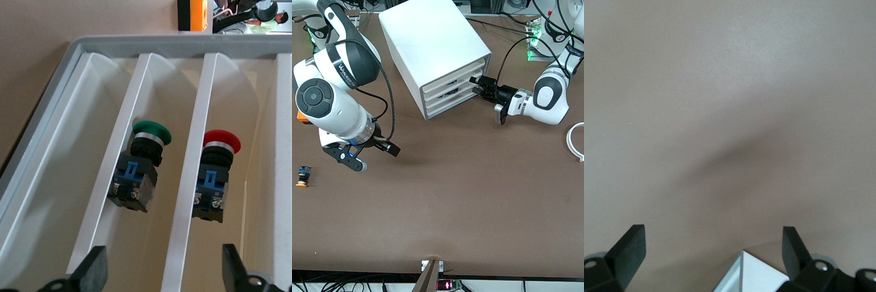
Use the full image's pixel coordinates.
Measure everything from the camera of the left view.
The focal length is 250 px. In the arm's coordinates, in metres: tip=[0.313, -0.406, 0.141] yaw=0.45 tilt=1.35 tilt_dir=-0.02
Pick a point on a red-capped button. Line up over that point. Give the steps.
Red-capped button: at (219, 170)
Going straight down, the gripper lands at: (165, 254)
Error right in the picture ≈ 0.076 m
Error up in the picture ≈ 0.020 m
Picture right, in the arm's axes = (cos(yaw), sin(yaw)) = (cos(0.45), sin(0.45)) = (0.900, 0.435)
Picture up, in the arm's axes = (-sin(yaw), cos(yaw)) = (-0.435, 0.900)
Move = error right × picture right + error up × picture up = 0.076 × (0.900, 0.435) + 0.020 × (-0.435, 0.900) = (0.060, 0.051) m
New position = tip + move = (0.313, -0.406) + (0.060, 0.051) = (0.373, -0.355) m
Length of the move = √(0.060² + 0.051²) = 0.079 m
Lined up already (within 0.02 m)? 0.079 ≥ 0.02, so no
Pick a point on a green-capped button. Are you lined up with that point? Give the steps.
Green-capped button: at (146, 163)
Going straight down, the gripper lands at: (165, 254)
Error right in the picture ≈ 0.063 m (as if seen from straight overhead; perspective puts the point's pixel left of the landing spot)
Error up in the picture ≈ 0.027 m
Picture right, in the arm's axes = (cos(yaw), sin(yaw)) = (cos(0.45), sin(0.45)) = (0.900, 0.435)
Picture up, in the arm's axes = (-sin(yaw), cos(yaw)) = (-0.435, 0.900)
Move = error right × picture right + error up × picture up = 0.063 × (0.900, 0.435) + 0.027 × (-0.435, 0.900) = (0.045, 0.052) m
New position = tip + move = (0.313, -0.406) + (0.045, 0.052) = (0.358, -0.354) m
Length of the move = √(0.045² + 0.052²) = 0.069 m
Lined up (within 0.02 m)? 0.069 ≥ 0.02, so no
